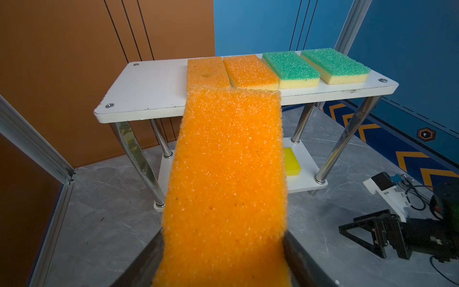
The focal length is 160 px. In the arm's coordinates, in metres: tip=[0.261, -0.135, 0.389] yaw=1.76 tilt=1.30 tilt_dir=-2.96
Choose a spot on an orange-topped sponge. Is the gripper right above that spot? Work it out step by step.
Orange-topped sponge: at (225, 213)
Spot straight below the gripper: (222, 233)
Gap right in the picture ≈ 0.002 m
Gap up in the picture ≈ 0.003 m
Picture right, in the arm's axes = (cos(yaw), sin(yaw)) = (cos(1.76), sin(1.76)) = (-0.188, 0.982)
Picture up, in the arm's axes = (-sin(yaw), cos(yaw)) = (-0.982, -0.188)
Move = gap right × picture right + gap up × picture up = 0.002 × (-0.188, 0.982) + 0.003 × (-0.982, -0.188) = (-0.003, 0.001) m
New position = tip + move = (0.261, -0.135) + (-0.003, 0.001) = (0.258, -0.134) m
Distance to move = √((-0.003)² + 0.001²) = 0.003 m
Lined up (within 0.02 m)? 0.003 < 0.02, so yes
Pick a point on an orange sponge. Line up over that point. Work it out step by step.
Orange sponge: at (206, 72)
Spot straight below the gripper: (222, 233)
Gap right in the picture ≈ -0.025 m
Gap up in the picture ≈ 0.239 m
Picture right, in the arm's axes = (cos(yaw), sin(yaw)) = (cos(1.76), sin(1.76)) = (-0.188, 0.982)
Picture up, in the arm's axes = (-sin(yaw), cos(yaw)) = (-0.982, -0.188)
Move = gap right × picture right + gap up × picture up = -0.025 × (-0.188, 0.982) + 0.239 × (-0.982, -0.188) = (-0.230, -0.069) m
New position = tip + move = (0.261, -0.135) + (-0.230, -0.069) = (0.031, -0.204) m
Distance to move = √((-0.230)² + (-0.069)²) = 0.240 m
Lined up before moving (within 0.02 m)? 0.240 ≥ 0.02, so no
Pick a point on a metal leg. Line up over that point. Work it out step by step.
Metal leg: at (122, 128)
Spot straight below the gripper: (222, 233)
Gap right in the picture ≈ -0.161 m
Gap up in the picture ≈ 0.172 m
Picture right, in the arm's axes = (cos(yaw), sin(yaw)) = (cos(1.76), sin(1.76)) = (-0.188, 0.982)
Picture up, in the arm's axes = (-sin(yaw), cos(yaw)) = (-0.982, -0.188)
Move = gap right × picture right + gap up × picture up = -0.161 × (-0.188, 0.982) + 0.172 × (-0.982, -0.188) = (-0.139, -0.190) m
New position = tip + move = (0.261, -0.135) + (-0.139, -0.190) = (0.122, -0.325) m
Distance to move = √((-0.139)² + (-0.190)²) = 0.235 m
Lined up before moving (within 0.02 m)? 0.235 ≥ 0.02, so no
